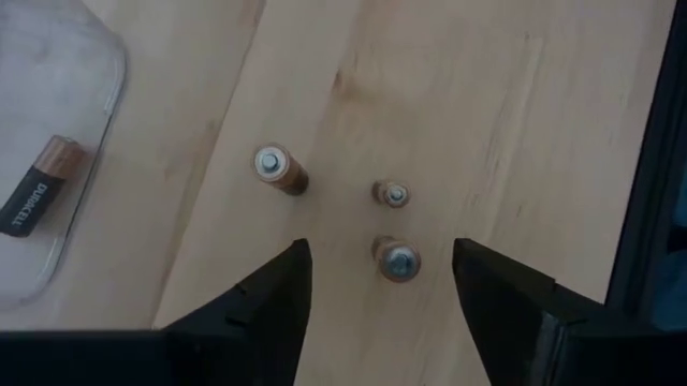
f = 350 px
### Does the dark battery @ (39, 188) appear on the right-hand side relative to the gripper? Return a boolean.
false

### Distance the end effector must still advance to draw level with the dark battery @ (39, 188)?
In the gripper's forward direction, the gap from the tips to the dark battery @ (39, 188) measures 2.0 in.

